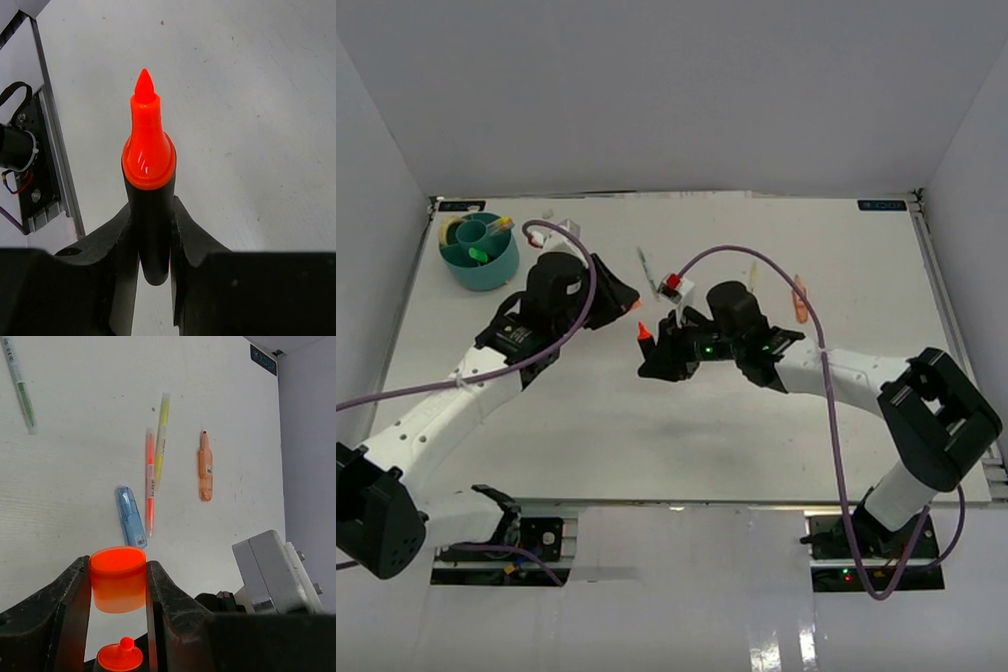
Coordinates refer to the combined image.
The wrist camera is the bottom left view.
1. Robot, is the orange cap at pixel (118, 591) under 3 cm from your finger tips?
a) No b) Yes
b
